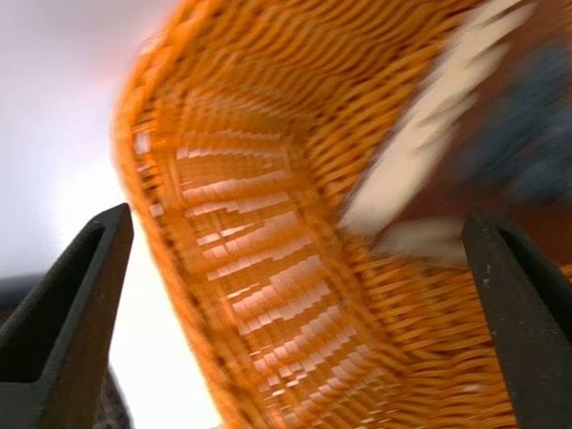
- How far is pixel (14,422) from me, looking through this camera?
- 6.5cm
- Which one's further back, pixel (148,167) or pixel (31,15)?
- pixel (148,167)
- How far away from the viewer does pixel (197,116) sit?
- 23.0cm
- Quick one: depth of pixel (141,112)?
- 21.9cm
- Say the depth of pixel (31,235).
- 34.2cm
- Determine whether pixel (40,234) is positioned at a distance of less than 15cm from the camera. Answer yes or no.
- no
